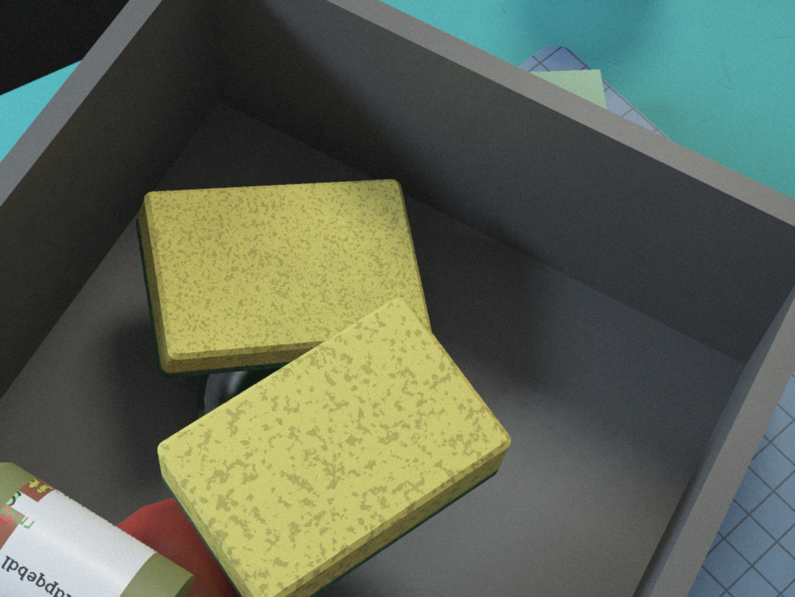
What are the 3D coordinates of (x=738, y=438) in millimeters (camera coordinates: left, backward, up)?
(-123, -568, -51)

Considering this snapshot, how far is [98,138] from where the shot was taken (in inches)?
25.51

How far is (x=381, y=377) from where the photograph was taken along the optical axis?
57.3 centimetres

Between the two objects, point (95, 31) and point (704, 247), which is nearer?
point (704, 247)

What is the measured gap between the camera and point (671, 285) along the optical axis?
689 mm

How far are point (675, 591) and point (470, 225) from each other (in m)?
0.243

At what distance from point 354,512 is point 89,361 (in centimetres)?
19.3

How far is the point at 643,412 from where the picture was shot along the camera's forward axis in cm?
69.9

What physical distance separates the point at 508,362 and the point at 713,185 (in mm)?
137

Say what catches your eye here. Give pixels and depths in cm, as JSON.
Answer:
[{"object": "sponge", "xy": [270, 270], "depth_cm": 65.5}]

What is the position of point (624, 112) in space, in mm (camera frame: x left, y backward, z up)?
(-112, -774, 91)

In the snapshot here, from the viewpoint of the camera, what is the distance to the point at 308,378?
571 mm

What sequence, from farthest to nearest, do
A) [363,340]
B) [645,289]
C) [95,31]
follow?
[95,31]
[645,289]
[363,340]

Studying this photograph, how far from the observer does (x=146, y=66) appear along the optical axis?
25.91 inches

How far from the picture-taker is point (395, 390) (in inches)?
22.51

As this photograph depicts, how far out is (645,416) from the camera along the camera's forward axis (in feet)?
2.289

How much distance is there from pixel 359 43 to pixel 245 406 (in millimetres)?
178

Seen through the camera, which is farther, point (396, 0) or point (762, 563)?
point (396, 0)
